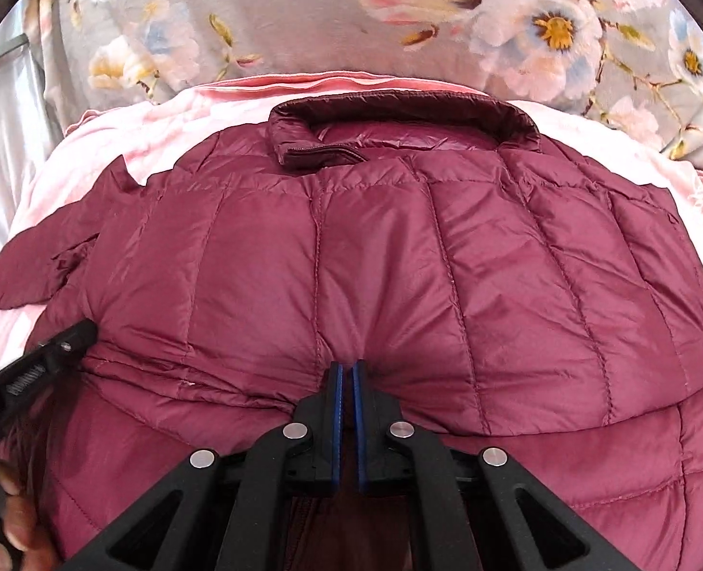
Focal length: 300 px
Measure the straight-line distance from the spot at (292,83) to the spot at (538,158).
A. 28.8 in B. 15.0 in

B

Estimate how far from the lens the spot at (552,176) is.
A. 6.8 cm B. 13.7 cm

B

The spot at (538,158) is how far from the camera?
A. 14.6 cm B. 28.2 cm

A

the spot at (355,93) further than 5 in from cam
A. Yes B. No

A

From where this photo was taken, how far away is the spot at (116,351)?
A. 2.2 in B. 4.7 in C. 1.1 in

B

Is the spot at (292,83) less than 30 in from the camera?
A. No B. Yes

B

